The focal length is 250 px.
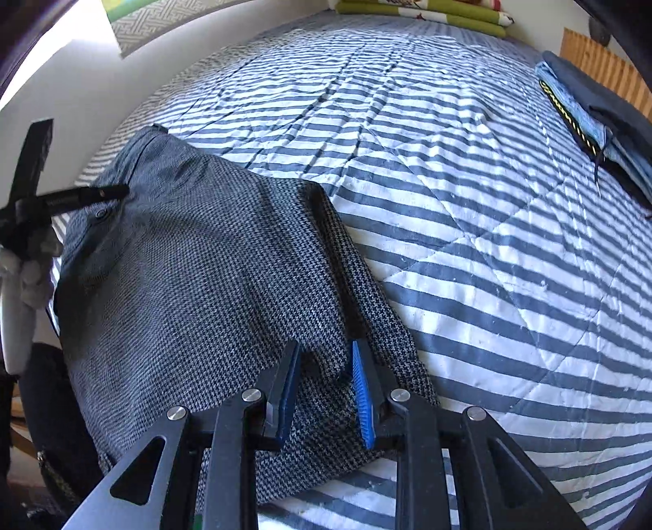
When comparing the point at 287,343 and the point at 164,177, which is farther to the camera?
the point at 164,177

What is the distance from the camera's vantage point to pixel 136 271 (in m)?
0.164

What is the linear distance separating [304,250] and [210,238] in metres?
0.067

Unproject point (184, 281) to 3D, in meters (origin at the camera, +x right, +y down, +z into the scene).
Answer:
(-0.094, -0.001, 0.147)

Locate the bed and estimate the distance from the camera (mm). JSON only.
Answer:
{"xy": [469, 228], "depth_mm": 157}

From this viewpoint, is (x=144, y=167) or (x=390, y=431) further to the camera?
(x=144, y=167)

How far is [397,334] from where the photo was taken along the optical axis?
5.04 inches

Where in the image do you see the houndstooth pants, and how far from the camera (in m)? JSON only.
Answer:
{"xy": [196, 261], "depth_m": 0.151}

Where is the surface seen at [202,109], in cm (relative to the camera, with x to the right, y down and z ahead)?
(-21.5, -29.9, 32.0)

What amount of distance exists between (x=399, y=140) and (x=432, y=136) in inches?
1.42

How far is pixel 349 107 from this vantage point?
239 millimetres

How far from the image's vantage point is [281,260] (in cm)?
14.3

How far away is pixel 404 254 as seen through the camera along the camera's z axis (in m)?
0.157

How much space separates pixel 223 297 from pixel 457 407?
148mm

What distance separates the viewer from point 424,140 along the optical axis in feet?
0.652

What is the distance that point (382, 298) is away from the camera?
136 mm

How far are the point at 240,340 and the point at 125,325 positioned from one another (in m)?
0.110

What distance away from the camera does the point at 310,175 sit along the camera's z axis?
0.649 ft

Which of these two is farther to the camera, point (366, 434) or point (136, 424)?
point (136, 424)
